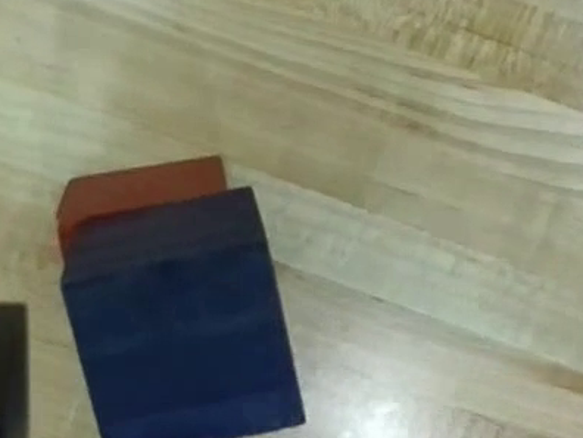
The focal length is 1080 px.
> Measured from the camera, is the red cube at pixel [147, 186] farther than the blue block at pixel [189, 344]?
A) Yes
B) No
A)
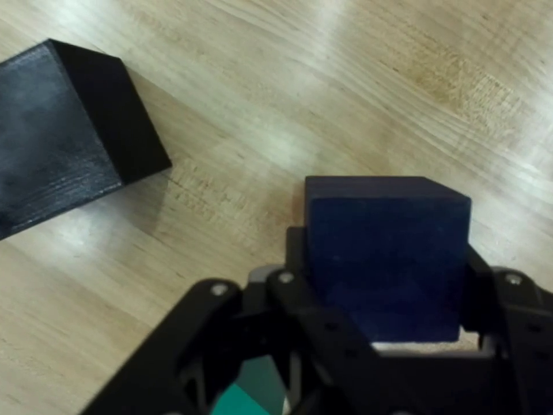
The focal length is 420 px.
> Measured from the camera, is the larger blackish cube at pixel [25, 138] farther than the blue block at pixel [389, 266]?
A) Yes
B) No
A)
